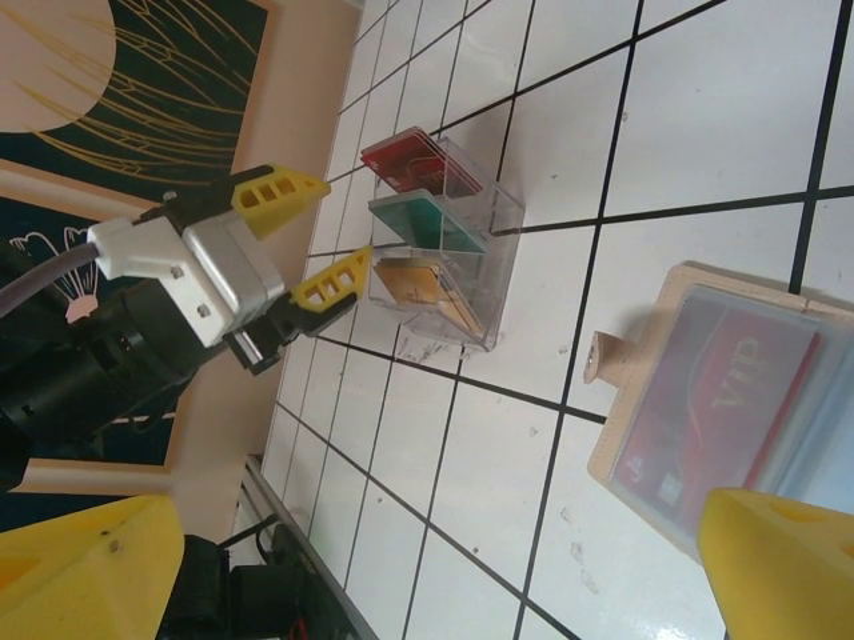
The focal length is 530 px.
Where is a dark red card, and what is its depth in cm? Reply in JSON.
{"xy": [734, 366], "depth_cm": 19.4}
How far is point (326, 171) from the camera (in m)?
0.721
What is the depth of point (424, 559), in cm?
34.8
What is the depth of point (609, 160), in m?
0.277
